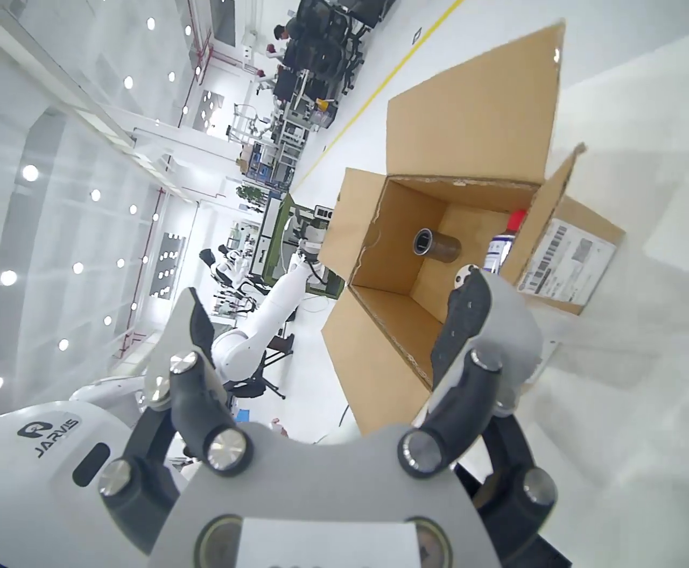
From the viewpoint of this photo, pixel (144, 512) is 5.6 cm away.
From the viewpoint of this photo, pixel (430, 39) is 204.4 cm away.
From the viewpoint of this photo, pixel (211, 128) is 630.0 cm away.
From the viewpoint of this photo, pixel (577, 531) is 24.2 cm away.
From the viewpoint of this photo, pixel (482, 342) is 7.5 cm away.
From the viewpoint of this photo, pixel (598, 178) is 29.0 cm away.
